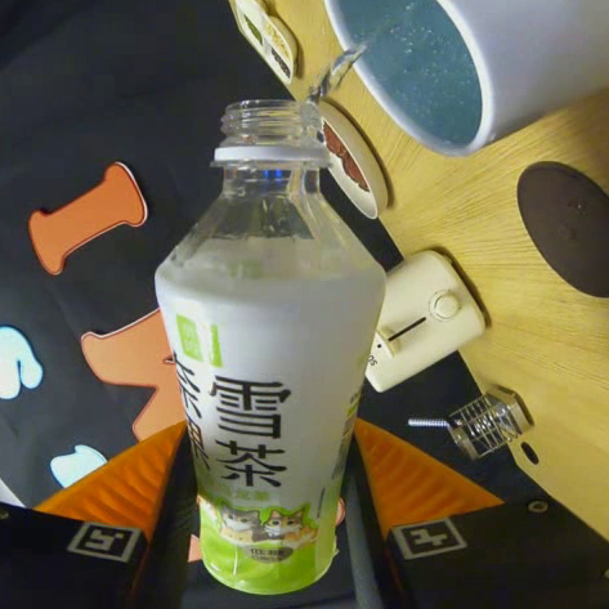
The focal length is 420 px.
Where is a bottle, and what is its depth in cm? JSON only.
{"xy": [267, 278], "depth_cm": 8.7}
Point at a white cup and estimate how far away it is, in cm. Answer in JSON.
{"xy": [531, 25], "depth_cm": 6.6}
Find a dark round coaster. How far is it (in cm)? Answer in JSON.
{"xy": [571, 214], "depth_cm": 19.1}
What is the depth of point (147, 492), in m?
0.093
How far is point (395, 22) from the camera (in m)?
0.105
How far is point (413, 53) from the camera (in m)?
0.110
